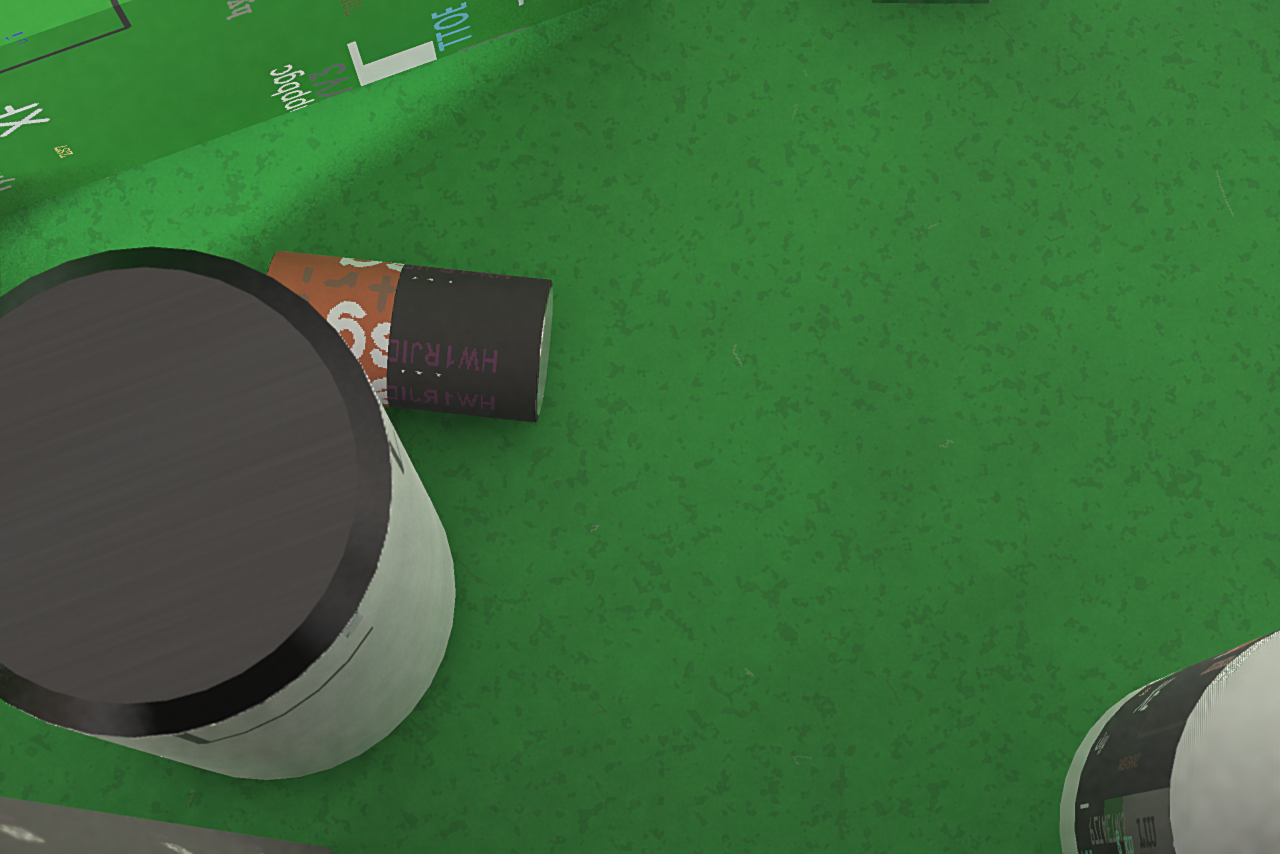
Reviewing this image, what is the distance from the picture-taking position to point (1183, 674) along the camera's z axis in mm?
373

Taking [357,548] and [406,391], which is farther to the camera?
[406,391]

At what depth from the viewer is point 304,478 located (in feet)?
1.000

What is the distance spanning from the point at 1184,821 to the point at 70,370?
164 millimetres

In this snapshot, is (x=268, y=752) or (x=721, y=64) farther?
(x=721, y=64)

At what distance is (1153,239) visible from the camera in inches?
17.25

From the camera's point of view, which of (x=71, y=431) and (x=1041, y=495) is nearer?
(x=71, y=431)

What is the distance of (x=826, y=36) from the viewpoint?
17.56 inches

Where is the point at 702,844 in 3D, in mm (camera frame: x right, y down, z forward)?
(11, 75, 416)

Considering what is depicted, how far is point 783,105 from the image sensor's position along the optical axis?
17.45 inches

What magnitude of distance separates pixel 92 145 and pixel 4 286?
0.113 feet

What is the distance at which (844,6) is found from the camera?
44.7cm

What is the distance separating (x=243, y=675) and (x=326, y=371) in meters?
0.041

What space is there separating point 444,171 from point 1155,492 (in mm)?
146

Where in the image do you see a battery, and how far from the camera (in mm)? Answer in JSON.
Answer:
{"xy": [434, 331], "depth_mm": 408}

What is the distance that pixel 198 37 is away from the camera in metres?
0.394

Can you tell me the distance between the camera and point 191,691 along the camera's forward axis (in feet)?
0.982

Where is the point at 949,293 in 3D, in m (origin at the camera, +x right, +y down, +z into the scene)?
(0.058, -0.025, 0.436)
